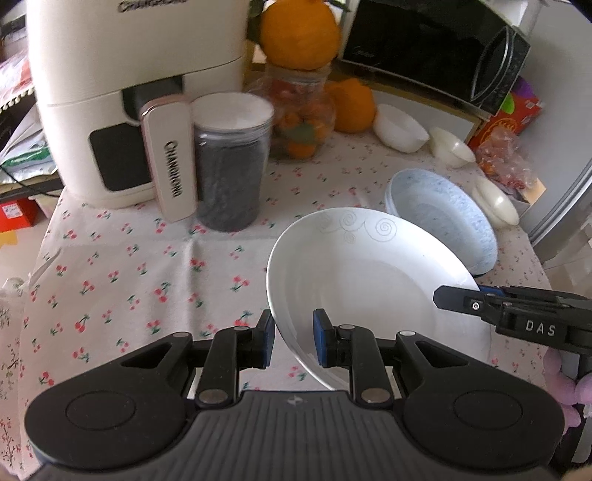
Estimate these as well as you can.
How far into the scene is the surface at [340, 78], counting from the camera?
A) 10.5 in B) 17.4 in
B
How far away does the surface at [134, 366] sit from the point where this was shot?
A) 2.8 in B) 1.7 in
A
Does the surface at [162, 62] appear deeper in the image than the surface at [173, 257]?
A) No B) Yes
A
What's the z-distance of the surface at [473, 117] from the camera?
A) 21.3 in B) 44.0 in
A
